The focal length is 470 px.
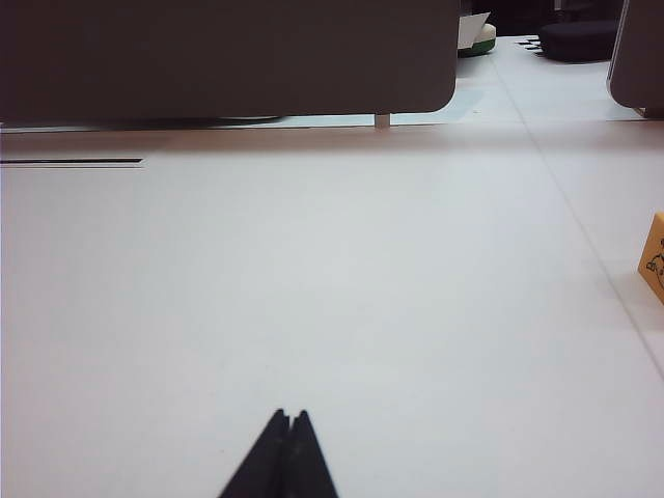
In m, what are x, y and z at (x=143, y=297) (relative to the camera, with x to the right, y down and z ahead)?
(-0.157, 0.040, 0.382)

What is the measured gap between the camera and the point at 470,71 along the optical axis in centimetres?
98.4

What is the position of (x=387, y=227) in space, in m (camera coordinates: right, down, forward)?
(0.048, -0.019, 0.453)

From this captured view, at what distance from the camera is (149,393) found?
295mm

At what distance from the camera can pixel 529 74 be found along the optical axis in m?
0.925

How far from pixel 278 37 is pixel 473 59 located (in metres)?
0.588

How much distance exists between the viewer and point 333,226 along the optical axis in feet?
1.515

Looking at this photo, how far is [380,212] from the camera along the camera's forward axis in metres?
0.481

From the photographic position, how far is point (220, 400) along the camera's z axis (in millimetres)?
286

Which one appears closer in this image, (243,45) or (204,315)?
(204,315)

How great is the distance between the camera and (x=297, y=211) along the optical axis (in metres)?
0.495

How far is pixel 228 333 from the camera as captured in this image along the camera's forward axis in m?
0.338

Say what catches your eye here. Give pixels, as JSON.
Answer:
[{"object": "yellowish block", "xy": [653, 260]}]

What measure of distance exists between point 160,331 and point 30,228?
0.261 metres

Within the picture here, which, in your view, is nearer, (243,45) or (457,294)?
(457,294)

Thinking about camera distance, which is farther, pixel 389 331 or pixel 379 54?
pixel 379 54

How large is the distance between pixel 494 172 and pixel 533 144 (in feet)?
0.353

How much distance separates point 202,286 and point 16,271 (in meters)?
0.185
